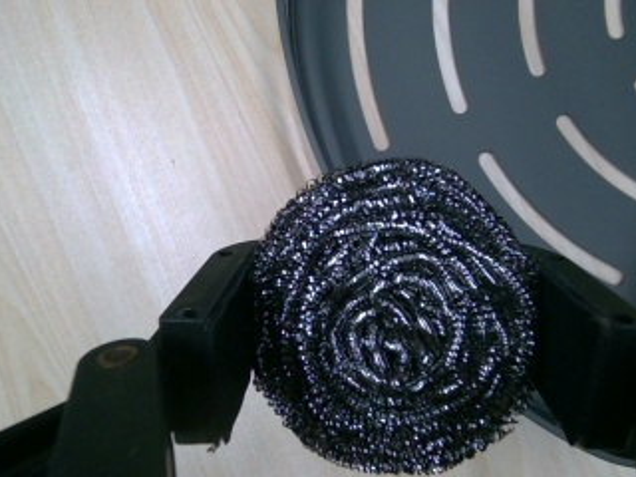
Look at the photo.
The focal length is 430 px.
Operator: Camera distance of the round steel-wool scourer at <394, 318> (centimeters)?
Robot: 6.4
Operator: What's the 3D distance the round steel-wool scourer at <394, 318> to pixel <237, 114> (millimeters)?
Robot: 165
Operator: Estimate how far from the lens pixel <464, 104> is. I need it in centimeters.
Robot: 19.7
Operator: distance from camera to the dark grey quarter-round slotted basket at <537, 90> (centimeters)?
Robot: 19.5
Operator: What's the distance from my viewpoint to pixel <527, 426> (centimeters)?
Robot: 19.5
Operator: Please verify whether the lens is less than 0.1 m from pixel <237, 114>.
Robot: Nope.
